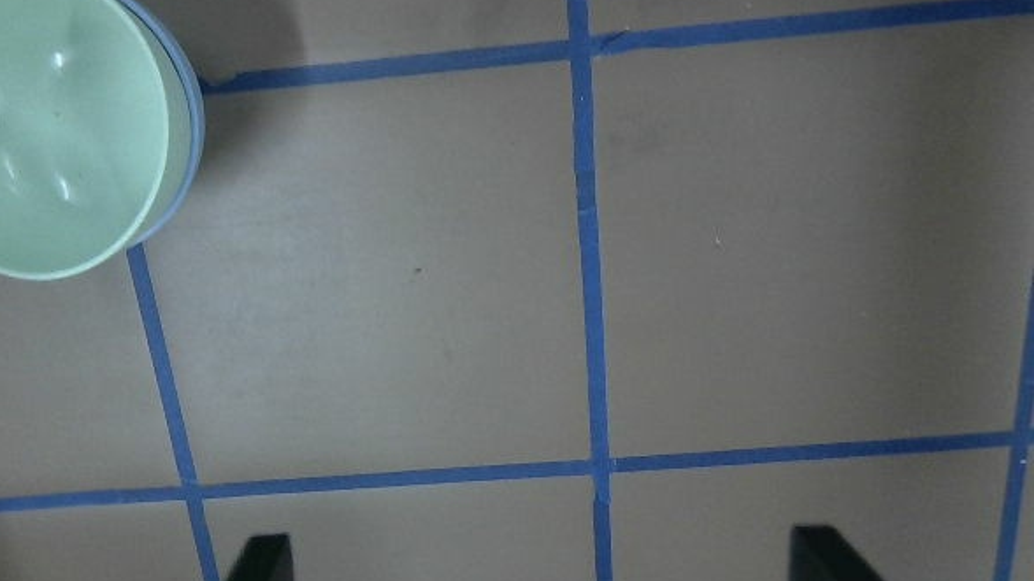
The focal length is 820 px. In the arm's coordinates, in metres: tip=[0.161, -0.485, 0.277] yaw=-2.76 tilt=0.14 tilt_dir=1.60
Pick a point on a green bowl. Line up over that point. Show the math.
Green bowl: pixel (43, 123)
Going straight down, the gripper lands at: (522, 238)
Offset right in the picture ≈ -0.240 m
Offset up in the picture ≈ 0.067 m
Picture right, in the arm's axes = (cos(yaw), sin(yaw)) = (cos(-2.76), sin(-2.76)) = (-0.928, -0.372)
Picture up, in the arm's axes = (-sin(yaw), cos(yaw)) = (0.372, -0.928)
Move = offset right * picture right + offset up * picture up = -0.240 * (-0.928, -0.372) + 0.067 * (0.372, -0.928) = (0.248, 0.027) m
Target = tip + move = (0.161, -0.485) + (0.248, 0.027) = (0.409, -0.458) m
Distance to move = sqrt(0.248^2 + 0.027^2) = 0.249 m
Lined up already (within 0.02 m)? 0.249 >= 0.02, so no
